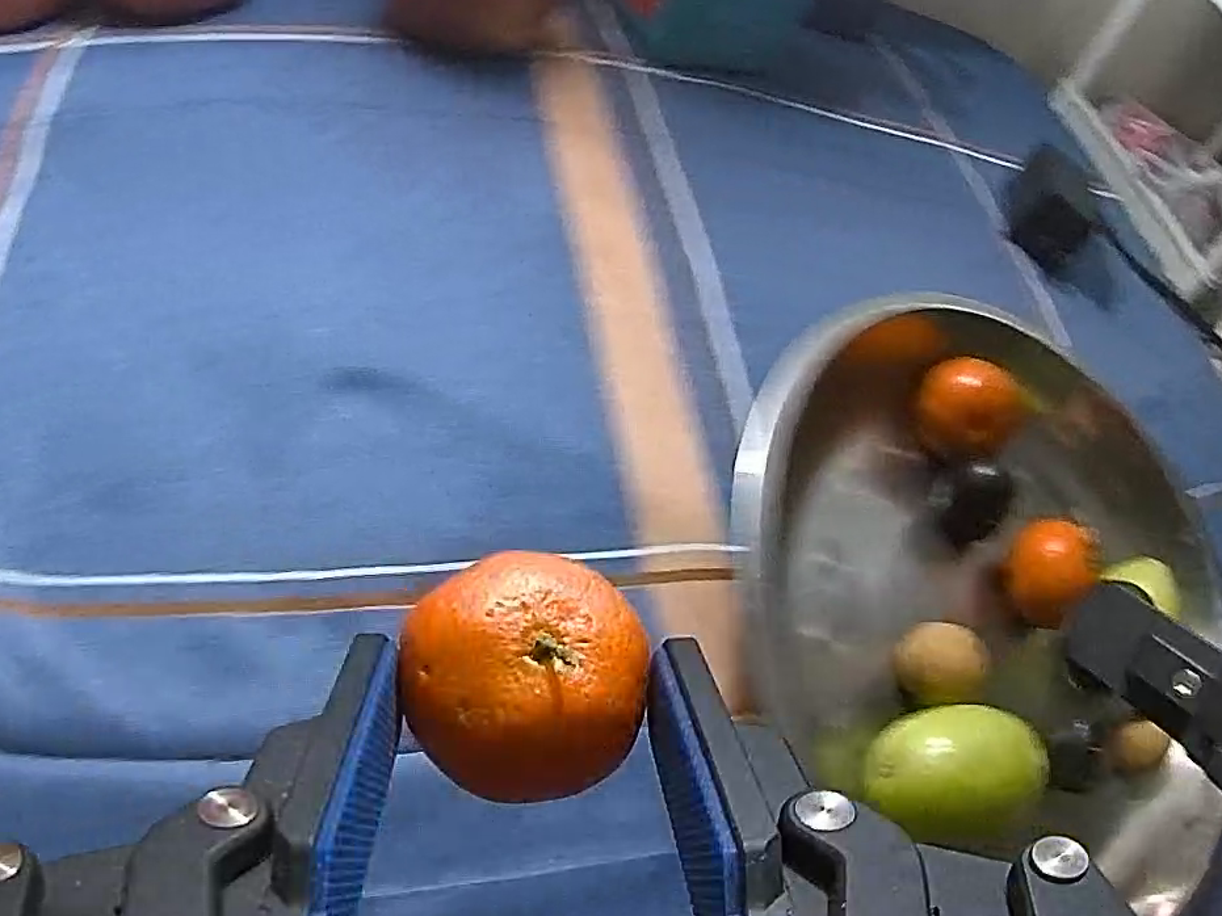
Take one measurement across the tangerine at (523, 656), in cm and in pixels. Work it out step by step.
Real span ≈ 3.7 cm
Edges: (523, 553), (523, 801)
Apparent span = 801 − 553 = 248 px
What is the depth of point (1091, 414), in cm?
26.0
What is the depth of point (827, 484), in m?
0.239
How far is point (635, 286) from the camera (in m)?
0.259
